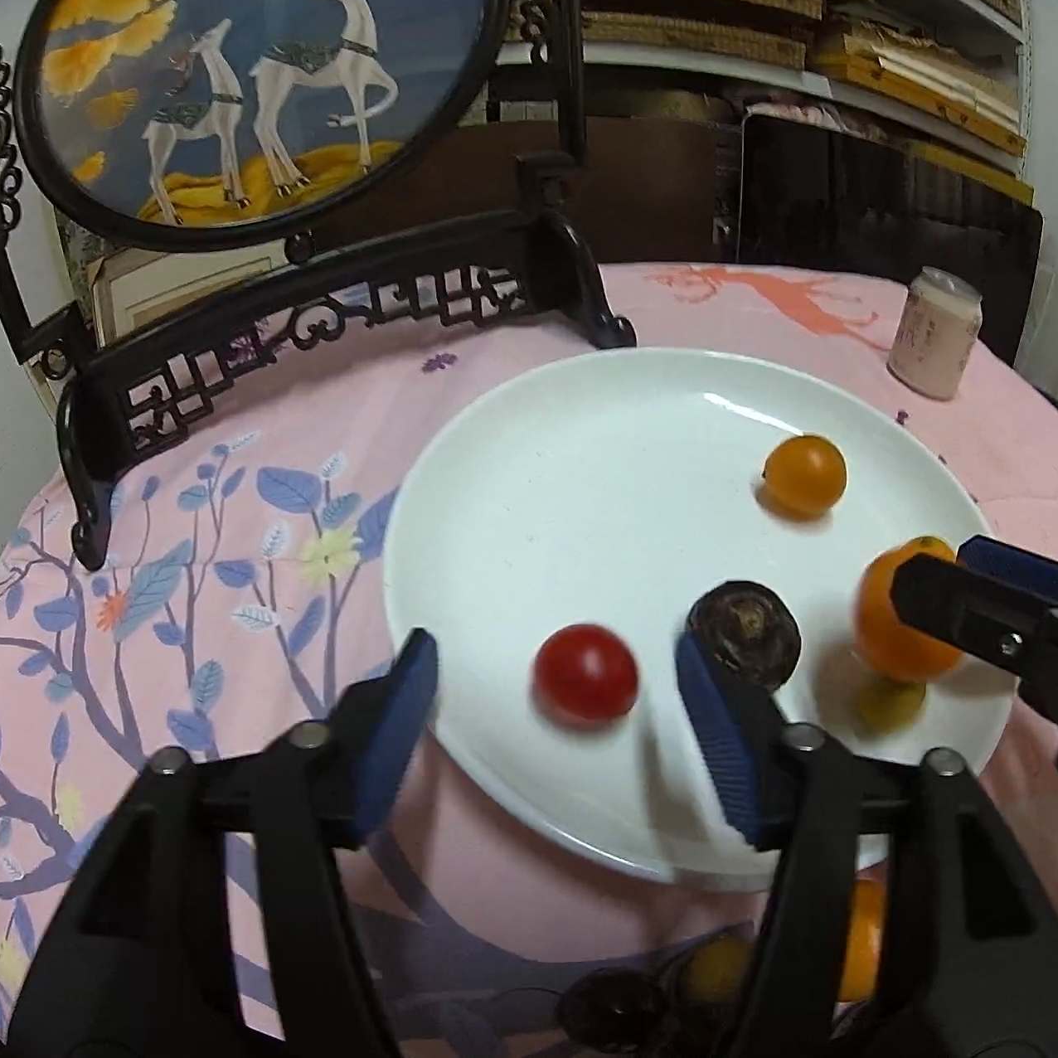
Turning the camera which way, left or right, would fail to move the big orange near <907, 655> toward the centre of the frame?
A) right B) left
B
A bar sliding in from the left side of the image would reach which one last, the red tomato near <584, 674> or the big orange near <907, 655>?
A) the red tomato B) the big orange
B
